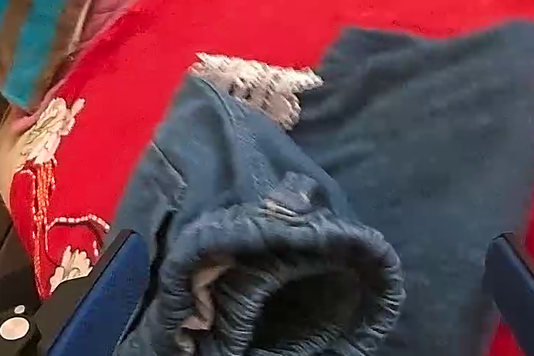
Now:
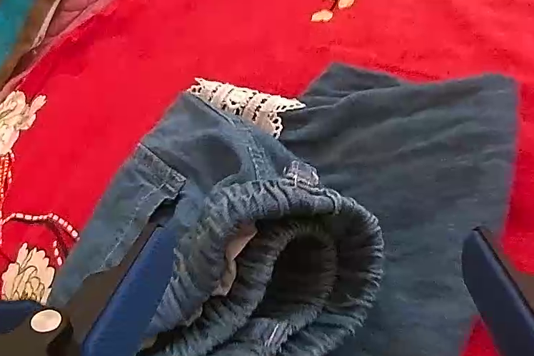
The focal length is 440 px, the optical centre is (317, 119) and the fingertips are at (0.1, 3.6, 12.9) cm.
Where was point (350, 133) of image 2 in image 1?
[369, 101]
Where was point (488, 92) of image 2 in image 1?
[510, 42]
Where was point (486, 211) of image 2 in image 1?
[515, 174]
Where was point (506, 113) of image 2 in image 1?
[532, 64]
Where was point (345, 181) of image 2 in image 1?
[366, 150]
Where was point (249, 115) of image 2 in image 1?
[260, 98]
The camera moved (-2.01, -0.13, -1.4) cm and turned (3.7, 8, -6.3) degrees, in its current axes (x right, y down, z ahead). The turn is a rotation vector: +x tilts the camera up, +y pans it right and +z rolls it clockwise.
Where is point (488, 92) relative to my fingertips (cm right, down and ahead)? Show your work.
Same point in image 1: (510, 42)
Lens distortion: too large to triangulate
Depth by eye ≈ 16.9 cm
Right of the camera ≈ 6.9 cm
Down from the camera ≈ -1.1 cm
From the fingertips = (right, down, depth) - fingertips = (6.9, -1.1, 16.9) - (0.1, 3.6, 12.9) = (6.8, -4.7, 4.0) cm
Between the fingers? no
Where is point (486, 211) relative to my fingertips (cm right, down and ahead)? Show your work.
Same point in image 1: (515, 174)
Lens distortion: large, but it mostly cancels out here
Without the rotation = (515, 174) rotated by (-3.7, -8, 6.3) degrees = (439, 217)
Shift in x = 439 - 486 = -47 px
Pixels from centre = 439 - 317 = 122 px
Depth = (focal length · move right - pixels from centre · move ahead) / shift = (440 · (-2.01) - 122 · (-1.4)) / (-47) = (-884.4 - (-170.8)) / (-47) = -713.6 / (-47) = 15.2 cm
Right of the camera ≈ 6.3 cm
Down from the camera ≈ 3.4 cm
From the fingertips = (right, down, depth) - fingertips = (6.3, 3.4, 15.2) - (0.1, 3.6, 12.9) = (6.2, -0.2, 2.3) cm
Between the fingers? no
